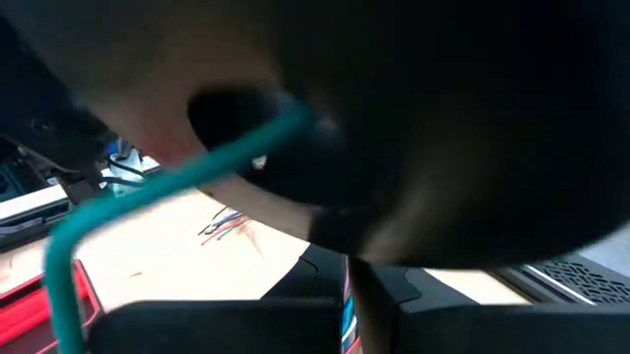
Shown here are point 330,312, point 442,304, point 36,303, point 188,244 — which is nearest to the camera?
point 330,312

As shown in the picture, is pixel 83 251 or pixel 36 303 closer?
pixel 36 303

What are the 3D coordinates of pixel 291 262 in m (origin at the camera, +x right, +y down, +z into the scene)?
(-0.029, 0.099, 0.379)

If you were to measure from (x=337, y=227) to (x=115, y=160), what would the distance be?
0.643 metres

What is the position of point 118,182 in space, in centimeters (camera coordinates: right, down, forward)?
(-32.7, 0.6, 52.2)

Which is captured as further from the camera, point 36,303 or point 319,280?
point 36,303

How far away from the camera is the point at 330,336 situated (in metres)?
0.036

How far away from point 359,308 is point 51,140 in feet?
0.302

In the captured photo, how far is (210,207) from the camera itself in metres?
0.493

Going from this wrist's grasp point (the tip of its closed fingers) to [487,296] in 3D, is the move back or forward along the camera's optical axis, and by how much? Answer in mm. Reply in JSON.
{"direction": "forward", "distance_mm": 202}

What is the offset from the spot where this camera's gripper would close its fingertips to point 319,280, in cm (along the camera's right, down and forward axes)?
(-1.0, 0.2, -4.5)

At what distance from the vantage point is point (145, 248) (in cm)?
43.0

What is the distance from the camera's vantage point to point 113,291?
0.371m

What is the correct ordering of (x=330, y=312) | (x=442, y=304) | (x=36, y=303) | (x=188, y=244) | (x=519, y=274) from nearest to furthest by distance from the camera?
(x=330, y=312) → (x=442, y=304) → (x=519, y=274) → (x=36, y=303) → (x=188, y=244)

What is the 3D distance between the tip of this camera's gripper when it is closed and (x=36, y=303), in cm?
39.1

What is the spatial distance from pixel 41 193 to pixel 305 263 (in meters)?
0.729

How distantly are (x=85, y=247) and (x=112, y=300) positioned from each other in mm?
133

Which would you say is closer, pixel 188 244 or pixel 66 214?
pixel 188 244

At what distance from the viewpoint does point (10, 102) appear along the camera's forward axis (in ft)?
0.246

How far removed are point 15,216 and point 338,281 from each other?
0.648m

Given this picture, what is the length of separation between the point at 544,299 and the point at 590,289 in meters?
0.304

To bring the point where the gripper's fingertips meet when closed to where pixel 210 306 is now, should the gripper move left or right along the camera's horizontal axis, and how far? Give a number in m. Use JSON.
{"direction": "left", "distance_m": 0.022}

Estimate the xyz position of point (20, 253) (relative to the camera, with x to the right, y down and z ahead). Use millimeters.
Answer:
(-422, 106, 450)

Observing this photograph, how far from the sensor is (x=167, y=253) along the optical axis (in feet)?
1.362

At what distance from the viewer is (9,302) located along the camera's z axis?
316mm

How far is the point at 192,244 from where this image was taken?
0.424 meters

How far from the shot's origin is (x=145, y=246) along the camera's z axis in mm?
432
